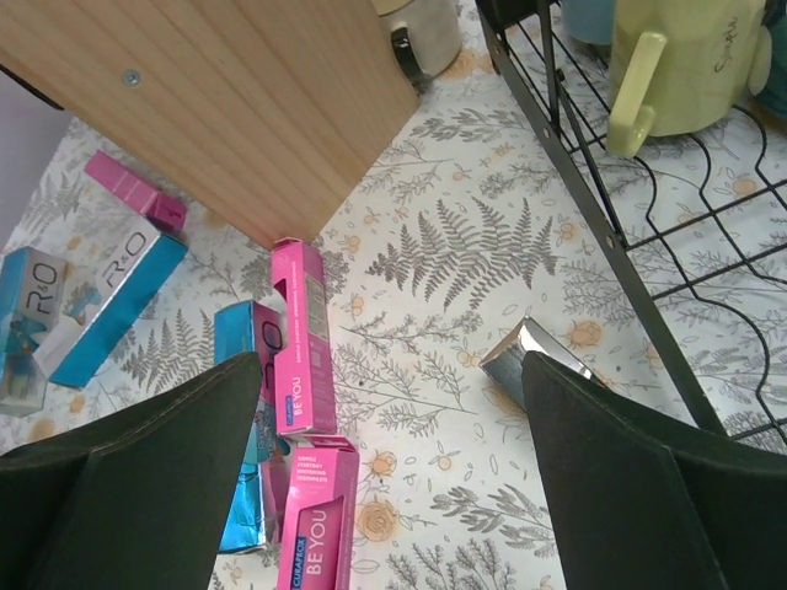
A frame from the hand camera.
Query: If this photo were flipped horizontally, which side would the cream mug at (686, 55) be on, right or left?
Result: left
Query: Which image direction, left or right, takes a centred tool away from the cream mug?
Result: left
